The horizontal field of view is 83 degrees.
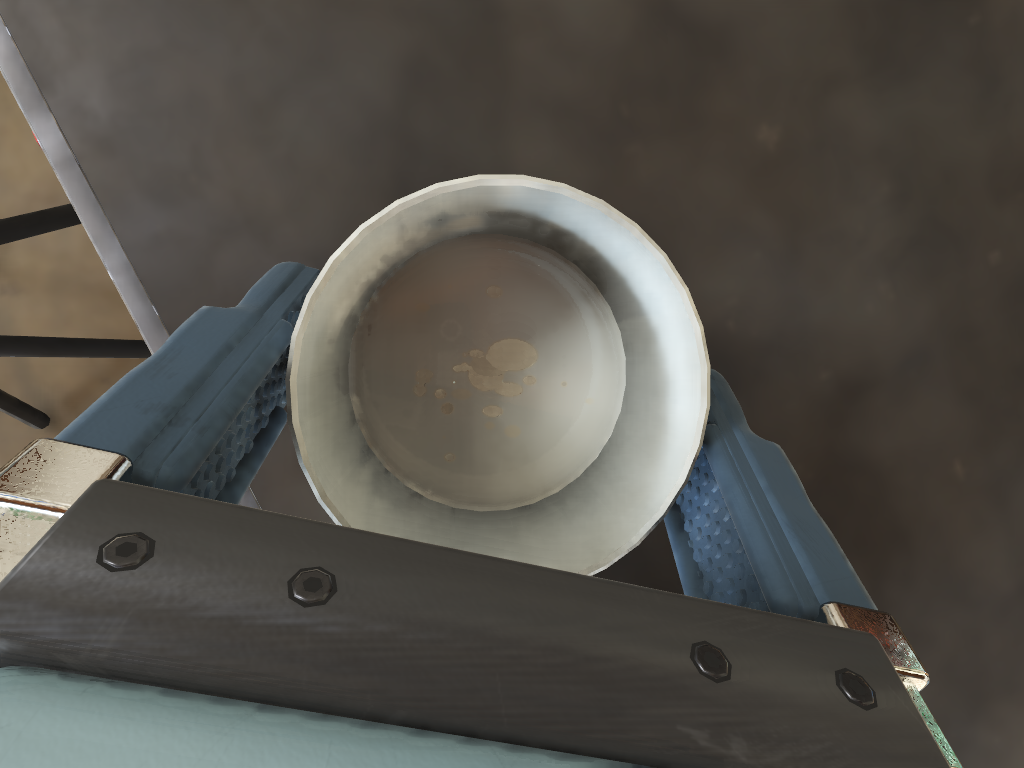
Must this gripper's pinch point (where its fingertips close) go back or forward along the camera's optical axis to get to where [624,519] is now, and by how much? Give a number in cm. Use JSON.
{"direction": "back", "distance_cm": 2.5}

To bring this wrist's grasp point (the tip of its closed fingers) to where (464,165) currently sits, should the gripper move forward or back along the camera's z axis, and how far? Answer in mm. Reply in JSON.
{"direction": "forward", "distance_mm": 53}

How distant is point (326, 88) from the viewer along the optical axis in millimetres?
200

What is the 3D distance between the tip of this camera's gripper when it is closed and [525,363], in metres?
0.010

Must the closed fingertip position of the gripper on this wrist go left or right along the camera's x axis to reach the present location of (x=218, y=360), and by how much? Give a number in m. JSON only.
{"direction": "left", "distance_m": 0.047}

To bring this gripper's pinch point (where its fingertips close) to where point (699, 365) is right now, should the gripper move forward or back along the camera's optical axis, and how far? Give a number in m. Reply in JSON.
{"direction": "back", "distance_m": 0.035}

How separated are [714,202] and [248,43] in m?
0.172

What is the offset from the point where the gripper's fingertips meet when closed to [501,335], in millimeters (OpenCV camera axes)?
(1, -8, 7)

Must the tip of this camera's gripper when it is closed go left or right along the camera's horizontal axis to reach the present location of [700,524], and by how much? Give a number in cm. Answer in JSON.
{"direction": "right", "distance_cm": 4.4}

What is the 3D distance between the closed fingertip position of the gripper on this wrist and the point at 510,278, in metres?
0.024

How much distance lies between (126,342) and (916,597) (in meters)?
0.722

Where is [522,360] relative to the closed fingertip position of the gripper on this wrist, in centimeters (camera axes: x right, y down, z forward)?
(0.6, -0.1, 0.6)

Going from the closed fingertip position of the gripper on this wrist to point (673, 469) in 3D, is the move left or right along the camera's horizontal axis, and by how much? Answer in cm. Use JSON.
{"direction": "right", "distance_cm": 3.8}

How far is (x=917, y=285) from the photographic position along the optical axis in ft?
0.750

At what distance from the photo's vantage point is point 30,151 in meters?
0.731

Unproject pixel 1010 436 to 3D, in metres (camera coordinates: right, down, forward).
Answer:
(0.204, 0.022, 0.239)

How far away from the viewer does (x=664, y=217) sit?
216mm

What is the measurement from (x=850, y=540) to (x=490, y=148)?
0.683ft

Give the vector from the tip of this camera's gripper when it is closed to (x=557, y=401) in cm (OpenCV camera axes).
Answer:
(1.6, 1.0, 1.0)

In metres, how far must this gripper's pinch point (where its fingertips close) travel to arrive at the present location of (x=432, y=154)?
0.095
